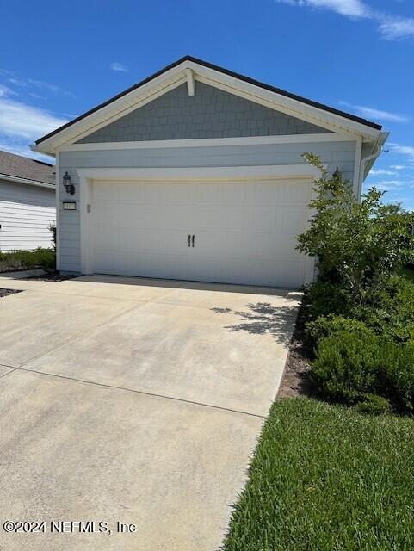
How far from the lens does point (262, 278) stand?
8.23 m

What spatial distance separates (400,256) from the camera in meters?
4.81

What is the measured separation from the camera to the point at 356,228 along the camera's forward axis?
491cm

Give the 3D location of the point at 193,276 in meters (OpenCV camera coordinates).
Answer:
(-0.35, 0.03, 8.68)

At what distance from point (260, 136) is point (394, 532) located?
7327 millimetres

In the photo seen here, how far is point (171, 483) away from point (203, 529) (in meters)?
0.37

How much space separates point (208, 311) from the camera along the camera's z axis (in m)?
5.93

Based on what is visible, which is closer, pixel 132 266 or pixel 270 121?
pixel 270 121

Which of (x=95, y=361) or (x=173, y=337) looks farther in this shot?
(x=173, y=337)

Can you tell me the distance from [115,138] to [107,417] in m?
7.63

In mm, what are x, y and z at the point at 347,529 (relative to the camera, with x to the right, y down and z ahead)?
(703, 1270, 1711)

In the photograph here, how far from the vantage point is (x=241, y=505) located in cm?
188

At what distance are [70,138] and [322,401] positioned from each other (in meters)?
8.76

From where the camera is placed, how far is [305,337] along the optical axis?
467cm

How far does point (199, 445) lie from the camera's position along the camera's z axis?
2416 mm

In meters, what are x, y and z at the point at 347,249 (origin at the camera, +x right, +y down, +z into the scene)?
(2.02, -0.38, 4.91)

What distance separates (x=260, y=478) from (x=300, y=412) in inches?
36.4

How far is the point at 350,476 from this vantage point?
2090 mm

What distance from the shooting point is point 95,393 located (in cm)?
311

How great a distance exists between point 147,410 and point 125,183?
722 centimetres

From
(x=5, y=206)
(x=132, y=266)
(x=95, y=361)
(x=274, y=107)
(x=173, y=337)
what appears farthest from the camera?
(x=5, y=206)

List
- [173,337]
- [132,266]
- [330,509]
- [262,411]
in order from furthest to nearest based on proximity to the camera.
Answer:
1. [132,266]
2. [173,337]
3. [262,411]
4. [330,509]

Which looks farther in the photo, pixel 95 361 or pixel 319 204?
pixel 319 204
